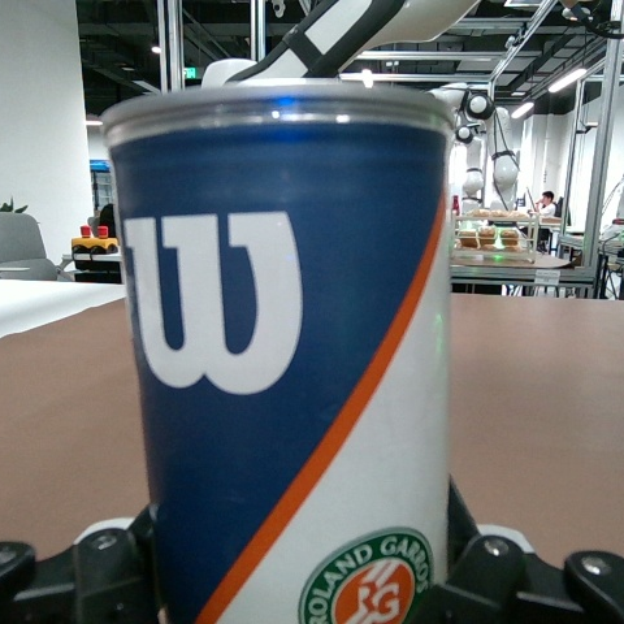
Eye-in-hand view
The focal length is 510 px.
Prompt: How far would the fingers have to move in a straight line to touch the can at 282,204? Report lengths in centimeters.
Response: Distance is 11.6 centimeters.

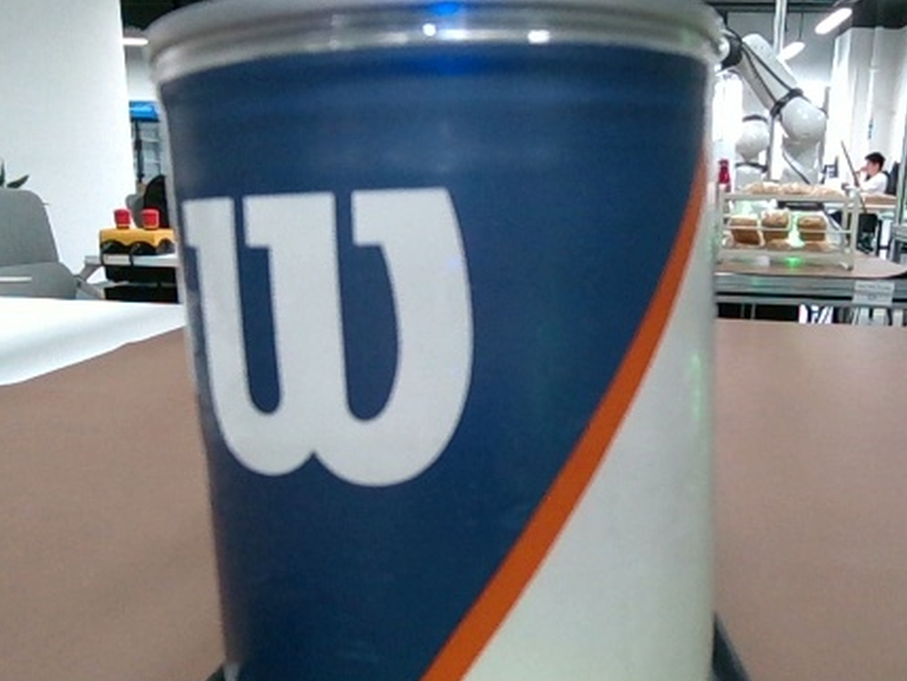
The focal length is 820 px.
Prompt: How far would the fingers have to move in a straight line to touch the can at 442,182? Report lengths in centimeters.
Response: Distance is 11.6 centimeters.

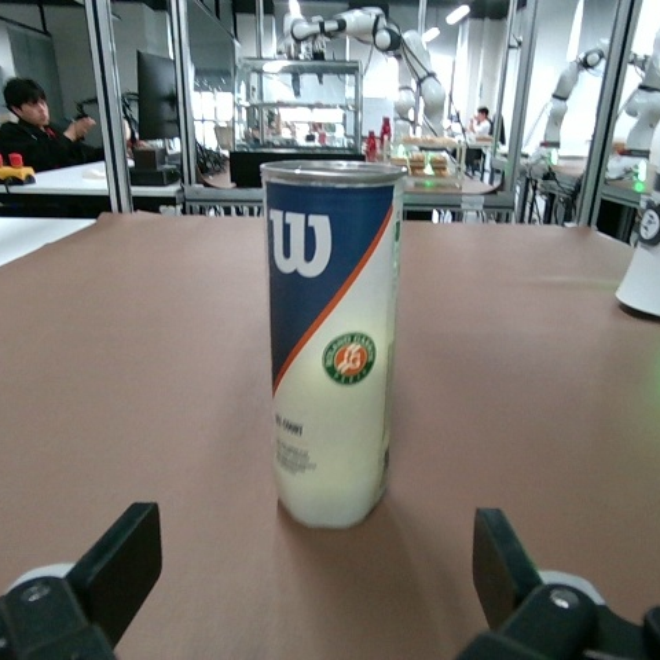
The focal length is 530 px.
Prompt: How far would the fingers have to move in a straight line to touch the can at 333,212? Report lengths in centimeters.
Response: Distance is 14.7 centimeters.

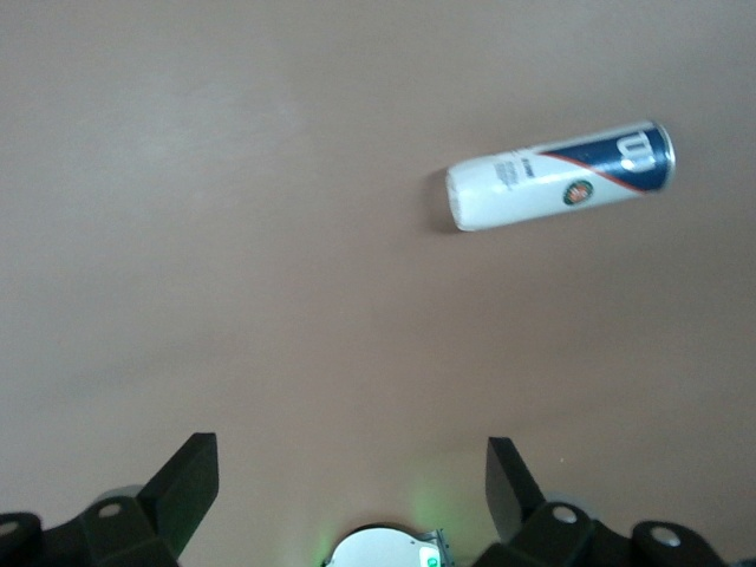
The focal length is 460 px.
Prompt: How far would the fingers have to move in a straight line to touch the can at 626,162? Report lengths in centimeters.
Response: Distance is 41.4 centimeters.

